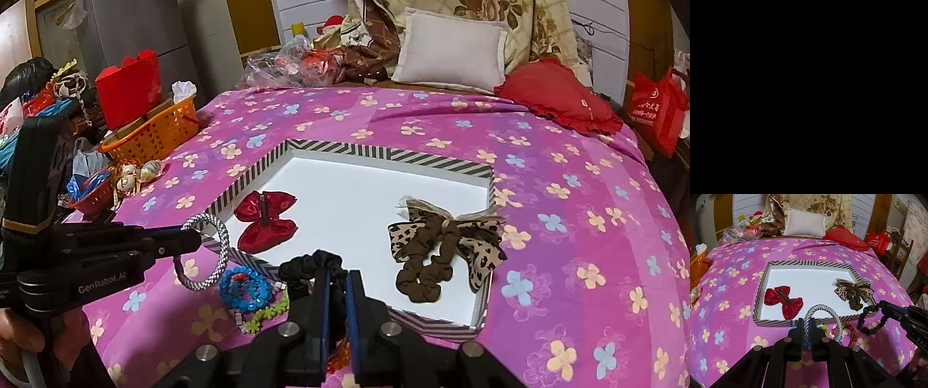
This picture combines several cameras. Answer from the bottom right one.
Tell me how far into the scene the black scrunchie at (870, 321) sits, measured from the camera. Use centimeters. Somewhere near 23.9 cm.
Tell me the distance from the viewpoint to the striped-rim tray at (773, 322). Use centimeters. 17.8 cm.
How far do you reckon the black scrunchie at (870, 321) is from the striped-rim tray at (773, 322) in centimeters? Just about 26.3 cm.
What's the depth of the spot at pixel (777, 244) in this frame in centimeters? Close to 52.2 cm.
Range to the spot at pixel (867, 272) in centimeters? It's 44.0 cm away.
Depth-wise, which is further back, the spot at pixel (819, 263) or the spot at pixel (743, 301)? the spot at pixel (819, 263)
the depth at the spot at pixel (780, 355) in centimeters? That's 5.7 cm.
